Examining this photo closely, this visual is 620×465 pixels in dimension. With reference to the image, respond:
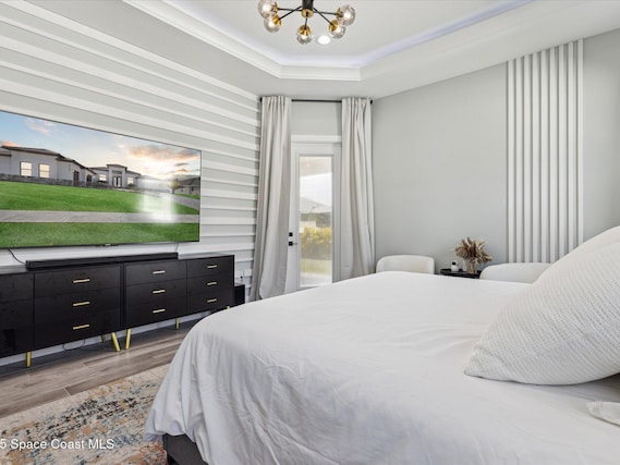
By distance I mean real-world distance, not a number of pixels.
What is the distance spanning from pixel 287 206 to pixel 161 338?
2050 millimetres

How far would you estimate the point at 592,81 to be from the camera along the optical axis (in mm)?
2991

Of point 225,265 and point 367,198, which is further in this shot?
point 367,198

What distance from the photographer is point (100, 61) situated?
2.98 meters

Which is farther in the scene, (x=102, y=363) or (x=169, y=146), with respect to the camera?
(x=169, y=146)

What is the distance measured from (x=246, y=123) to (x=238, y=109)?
20 cm

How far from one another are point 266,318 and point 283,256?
301cm

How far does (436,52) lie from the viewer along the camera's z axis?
132 inches

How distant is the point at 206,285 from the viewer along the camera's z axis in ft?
11.2

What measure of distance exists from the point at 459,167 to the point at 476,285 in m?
2.15

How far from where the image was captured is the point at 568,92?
10.2ft

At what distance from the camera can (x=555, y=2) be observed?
8.59 ft

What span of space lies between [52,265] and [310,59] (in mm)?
3199

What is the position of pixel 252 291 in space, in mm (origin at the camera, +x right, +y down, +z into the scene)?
(-733, 746, 4355)

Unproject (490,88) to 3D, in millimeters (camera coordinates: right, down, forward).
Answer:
(1907, -1517, 3576)

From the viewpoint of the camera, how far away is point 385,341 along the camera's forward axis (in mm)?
1083

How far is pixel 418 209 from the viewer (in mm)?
4102

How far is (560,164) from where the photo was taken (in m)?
3.15

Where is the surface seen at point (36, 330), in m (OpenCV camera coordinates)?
(-1.86, 0.67, 2.35)

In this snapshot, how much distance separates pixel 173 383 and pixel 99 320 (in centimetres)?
178

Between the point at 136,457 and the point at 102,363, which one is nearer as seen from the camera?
the point at 136,457

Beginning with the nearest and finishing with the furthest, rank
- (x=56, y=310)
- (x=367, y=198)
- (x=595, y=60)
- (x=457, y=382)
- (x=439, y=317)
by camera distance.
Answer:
(x=457, y=382)
(x=439, y=317)
(x=56, y=310)
(x=595, y=60)
(x=367, y=198)

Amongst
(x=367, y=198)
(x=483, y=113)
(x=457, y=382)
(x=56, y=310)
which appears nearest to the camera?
(x=457, y=382)
